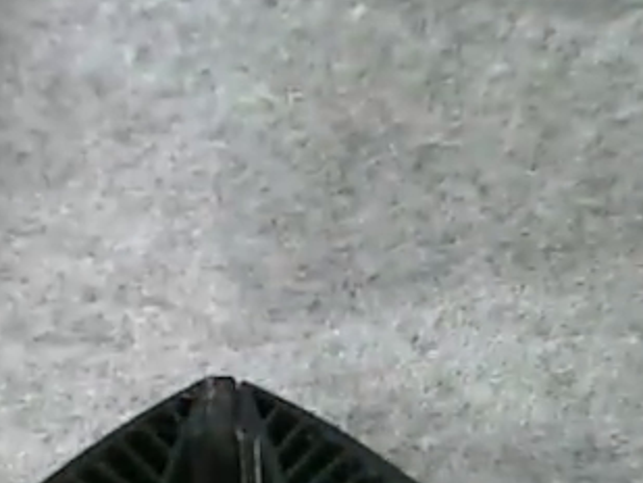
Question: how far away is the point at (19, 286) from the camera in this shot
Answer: The range from the camera to the point at (19, 286) is 0.137 m.

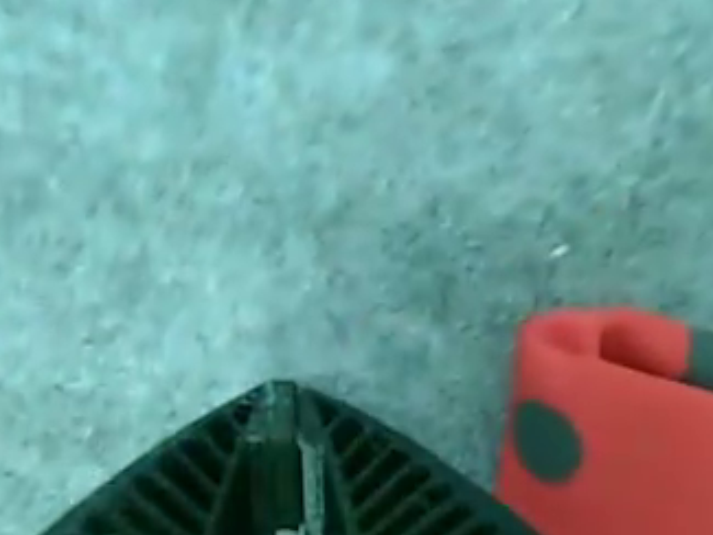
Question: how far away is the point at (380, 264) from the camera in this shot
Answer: The range from the camera to the point at (380, 264) is 0.121 m.

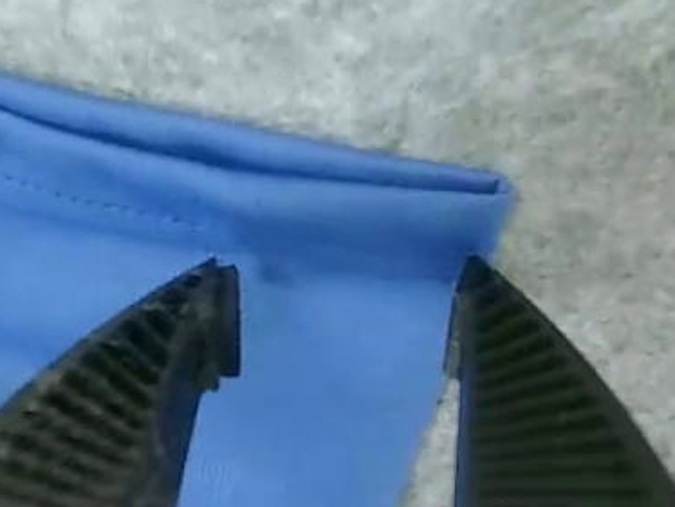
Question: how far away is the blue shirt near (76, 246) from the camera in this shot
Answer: The range from the camera to the blue shirt near (76, 246) is 0.134 m.

